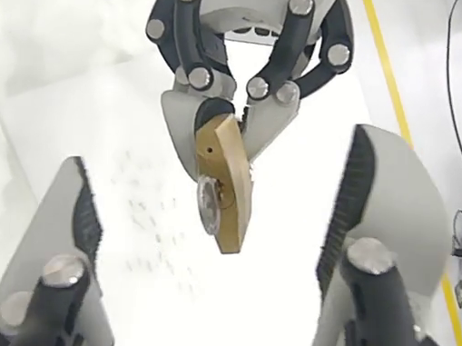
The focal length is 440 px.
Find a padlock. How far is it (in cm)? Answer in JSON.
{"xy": [225, 194], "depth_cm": 15.3}
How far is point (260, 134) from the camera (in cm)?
16.8
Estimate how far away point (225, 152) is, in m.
0.15
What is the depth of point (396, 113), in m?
2.17
